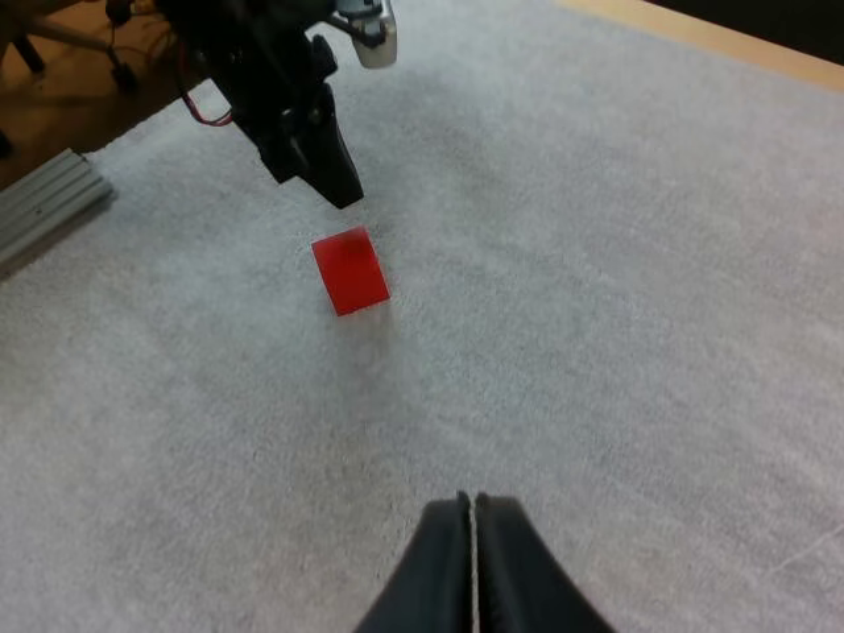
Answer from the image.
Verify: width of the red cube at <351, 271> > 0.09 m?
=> No
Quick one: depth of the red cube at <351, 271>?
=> ~0.542 m
